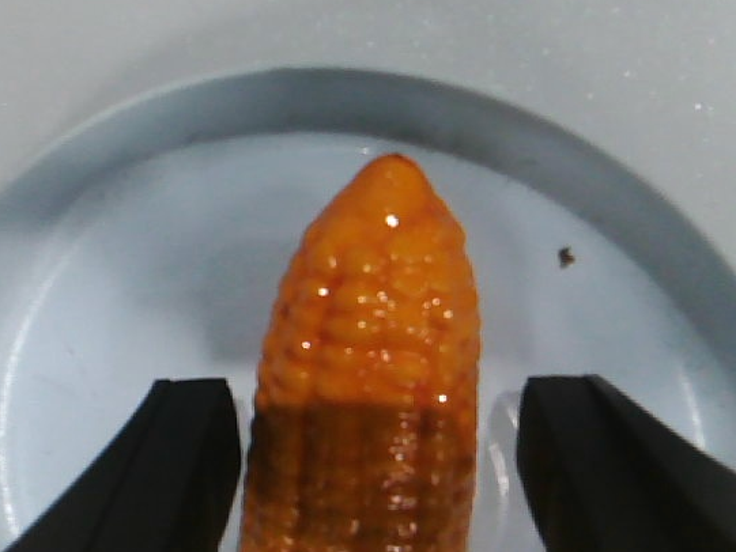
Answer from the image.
### what is distance between the surface at x=263, y=536 and the surface at x=358, y=193
In centimetres, please. Answer in a sentence.
From the surface at x=263, y=536 to the surface at x=358, y=193 it is 5.8 cm.

### depth from camera for the surface at x=161, y=513
In centimetres, please. Answer in a sentence.
From the viewpoint of this photo, the surface at x=161, y=513 is 8.1 cm away.

### Compare the depth of the surface at x=640, y=509 and the surface at x=683, y=326. Which is farther? Answer in a sentence.
Between the surface at x=640, y=509 and the surface at x=683, y=326, the object deeper in the scene is the surface at x=683, y=326.

### Does the surface at x=661, y=294 fall at a range of less than 6 cm from the camera?
no

